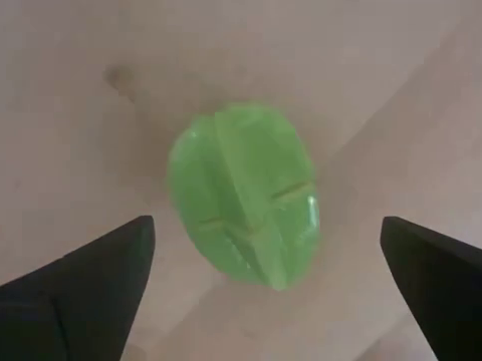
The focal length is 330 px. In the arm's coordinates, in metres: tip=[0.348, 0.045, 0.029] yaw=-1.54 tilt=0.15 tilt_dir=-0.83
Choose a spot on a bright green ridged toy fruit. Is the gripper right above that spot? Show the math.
Bright green ridged toy fruit: at (241, 166)
Where the gripper would land: (262, 235)
Gap right in the image ≈ -0.006 m
Gap up in the image ≈ 0.022 m
Image right, in the arm's axes = (cos(yaw), sin(yaw)) = (cos(-1.54), sin(-1.54)) = (0.031, -1.000)
Image up, in the arm's axes = (-sin(yaw), cos(yaw)) = (1.000, 0.031)
Move = gap right × image right + gap up × image up = -0.006 × (0.031, -1.000) + 0.022 × (1.000, 0.031) = (0.022, 0.007) m
New position = tip + move = (0.348, 0.045) + (0.022, 0.007) = (0.370, 0.052) m
Distance to move = √(0.022² + 0.007²) = 0.023 m
Lined up (within 0.02 m)? 0.023 ≥ 0.02, so no
